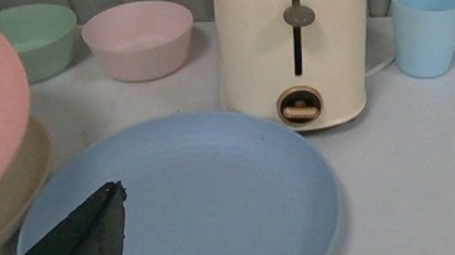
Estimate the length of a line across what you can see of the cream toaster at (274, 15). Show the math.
Real size ≈ 12.6 cm
Edges: (215, 15), (365, 15)
Size in the image = 365 - 215 = 150 px
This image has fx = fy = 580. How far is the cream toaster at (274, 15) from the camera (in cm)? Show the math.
Depth = focal length * real size / size in the image = 580 * 12.6 / 150 = 48.7 cm
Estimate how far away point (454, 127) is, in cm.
53.9
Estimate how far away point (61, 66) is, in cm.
63.0
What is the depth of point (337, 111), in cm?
51.1
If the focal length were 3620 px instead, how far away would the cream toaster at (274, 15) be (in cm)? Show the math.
Depth = focal length * real size / size in the image = 3620 * 12.6 / 150 = 304.1 cm
